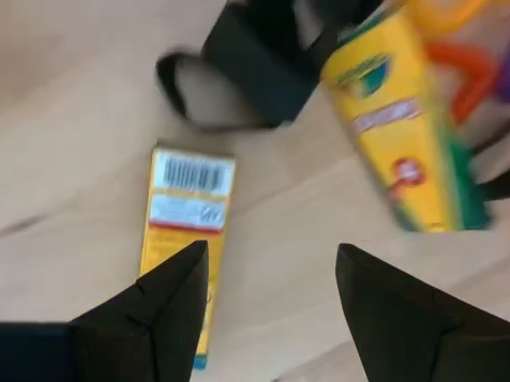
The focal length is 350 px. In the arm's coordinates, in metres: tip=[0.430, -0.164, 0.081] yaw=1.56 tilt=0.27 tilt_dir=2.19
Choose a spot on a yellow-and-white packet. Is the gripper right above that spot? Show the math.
Yellow-and-white packet: at (186, 208)
Spot straight below the gripper: (229, 210)
Offset right in the picture ≈ -0.021 m
Offset up in the picture ≈ 0.002 m
Picture right, in the arm's axes = (cos(yaw), sin(yaw)) = (cos(1.56), sin(1.56)) = (0.011, 1.000)
Picture up, in the arm's axes = (-sin(yaw), cos(yaw)) = (-1.000, 0.011)
Move = offset right × picture right + offset up × picture up = -0.021 × (0.011, 1.000) + 0.002 × (-1.000, 0.011) = (-0.002, -0.021) m
New position = tip + move = (0.430, -0.164) + (-0.002, -0.021) = (0.428, -0.185) m
Length of the move = √((-0.002)² + (-0.021)²) = 0.021 m
Lined up (within 0.02 m)? 0.021 ≥ 0.02, so no
